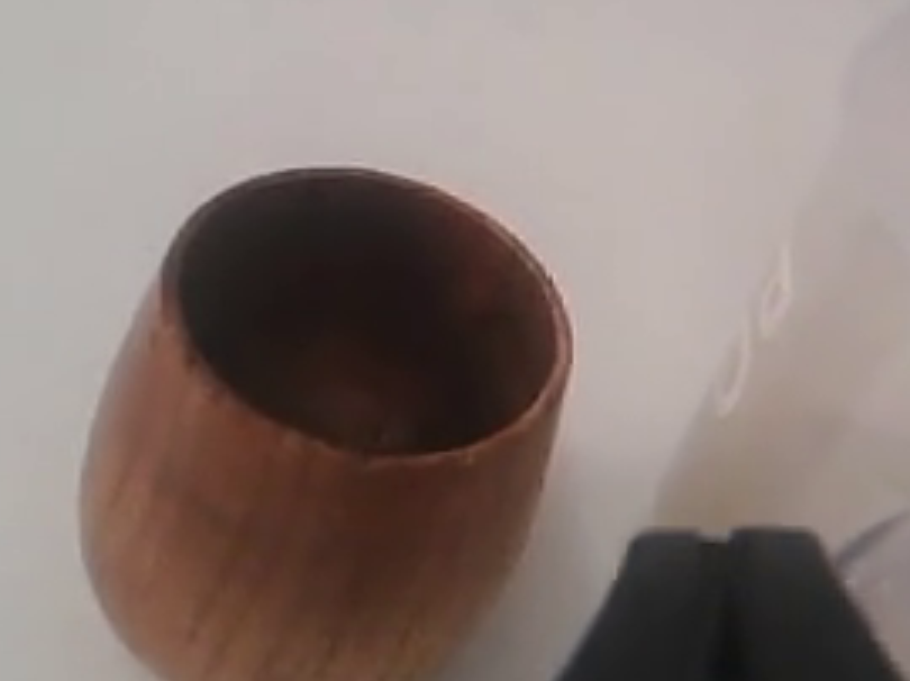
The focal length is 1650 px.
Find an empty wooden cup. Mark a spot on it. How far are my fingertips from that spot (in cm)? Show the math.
Where the fingertips would meet: pixel (721, 626), depth ≈ 12.0 cm
Empty wooden cup: pixel (328, 446), depth ≈ 24.3 cm
Ahead = object depth - fingertip depth = 24.3 - 12.0 = 12.3 cm
Right of the fingertips ≈ -5.6 cm
Down from the fingertips ≈ 0.7 cm
Straight-line distance = √(ahead² + right² + down²) = √(12.3² + (-5.6)² + 0.7²) = 13.5 cm
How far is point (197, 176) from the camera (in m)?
0.39
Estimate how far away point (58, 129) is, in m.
0.38
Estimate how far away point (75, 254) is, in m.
0.35
